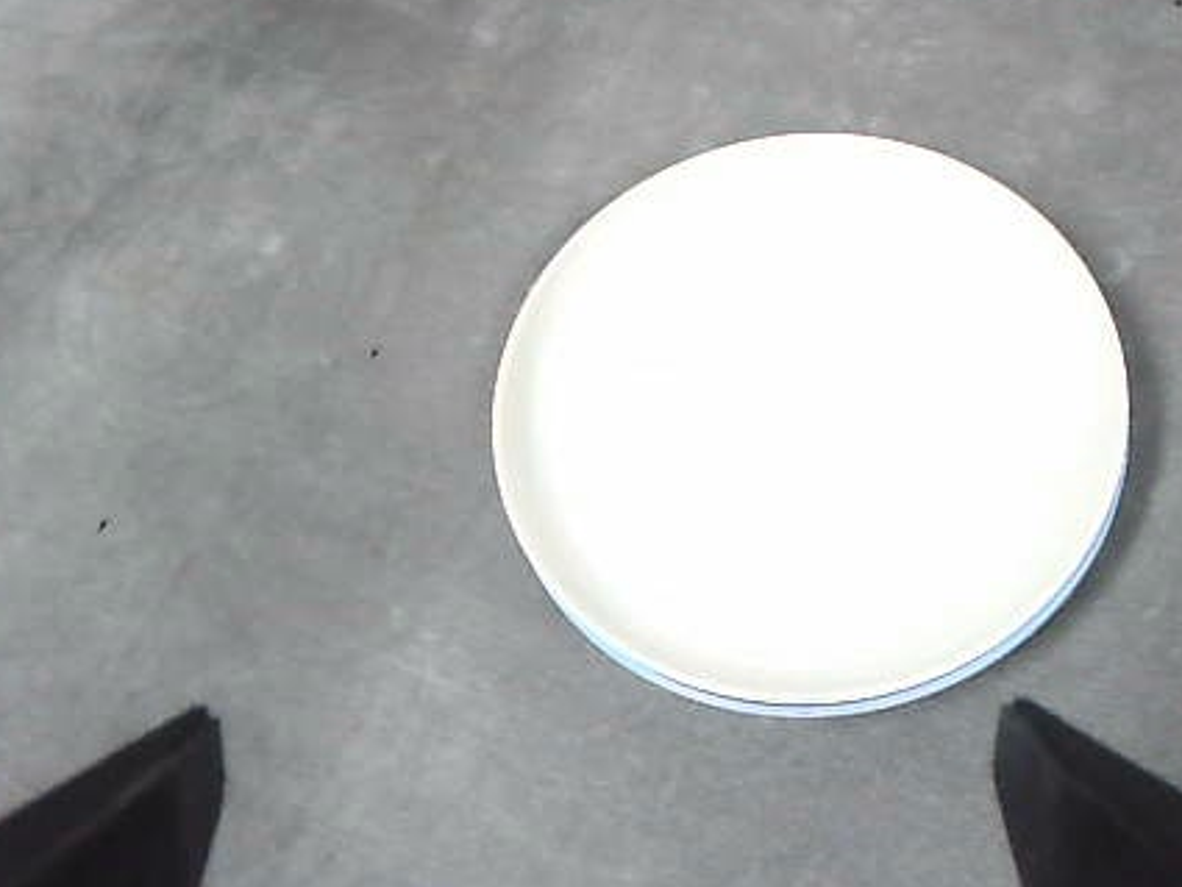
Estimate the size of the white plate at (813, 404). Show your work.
Actual size ~ 21.0 cm
Edge pixels: (493, 424), (1127, 424)
Size in the image = 1127 - 493 = 634 px
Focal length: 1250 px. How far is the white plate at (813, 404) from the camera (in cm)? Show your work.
Distance = focal length * actual size / size in the image = 1250 * 21.0 / 634 = 41.4 cm
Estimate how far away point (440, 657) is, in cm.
42.6
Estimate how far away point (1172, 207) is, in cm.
44.6
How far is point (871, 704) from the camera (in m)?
0.38
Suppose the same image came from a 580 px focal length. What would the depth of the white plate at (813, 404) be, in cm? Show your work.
Distance = focal length * actual size / size in the image = 580 * 21.0 / 634 = 19.2 cm
